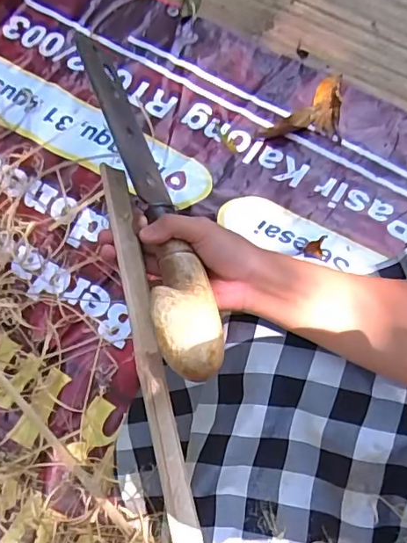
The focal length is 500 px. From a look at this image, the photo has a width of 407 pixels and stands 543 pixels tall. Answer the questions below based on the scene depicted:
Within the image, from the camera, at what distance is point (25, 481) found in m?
0.60

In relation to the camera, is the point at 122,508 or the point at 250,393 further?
the point at 122,508

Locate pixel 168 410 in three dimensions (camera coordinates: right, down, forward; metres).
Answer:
(-0.028, 0.113, 0.395)

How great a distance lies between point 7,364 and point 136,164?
0.34 m

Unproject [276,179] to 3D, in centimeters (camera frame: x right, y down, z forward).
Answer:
(11.1, -13.3, 75.8)

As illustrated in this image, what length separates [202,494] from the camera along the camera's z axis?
420 millimetres

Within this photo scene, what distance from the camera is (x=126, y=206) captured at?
46.5cm

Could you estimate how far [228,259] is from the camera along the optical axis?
16.55 inches

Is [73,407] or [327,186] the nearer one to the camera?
[73,407]

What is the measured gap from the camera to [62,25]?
0.92m

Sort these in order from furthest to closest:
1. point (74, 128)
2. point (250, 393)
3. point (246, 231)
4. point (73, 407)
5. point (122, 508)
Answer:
1. point (74, 128)
2. point (246, 231)
3. point (73, 407)
4. point (122, 508)
5. point (250, 393)

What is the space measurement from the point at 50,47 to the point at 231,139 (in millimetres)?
342

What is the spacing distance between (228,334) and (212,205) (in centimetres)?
29.5

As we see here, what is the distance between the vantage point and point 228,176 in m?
0.76

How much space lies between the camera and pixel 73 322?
0.67 metres

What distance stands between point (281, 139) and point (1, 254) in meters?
0.44

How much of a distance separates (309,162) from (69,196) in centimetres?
35.3

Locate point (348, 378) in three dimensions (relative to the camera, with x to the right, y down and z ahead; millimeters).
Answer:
(131, 96, 430)

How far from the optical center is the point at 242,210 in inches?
28.42

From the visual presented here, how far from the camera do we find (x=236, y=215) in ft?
2.34

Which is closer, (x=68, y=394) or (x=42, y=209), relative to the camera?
(x=68, y=394)

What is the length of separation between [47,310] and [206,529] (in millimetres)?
386

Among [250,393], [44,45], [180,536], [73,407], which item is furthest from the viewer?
[44,45]
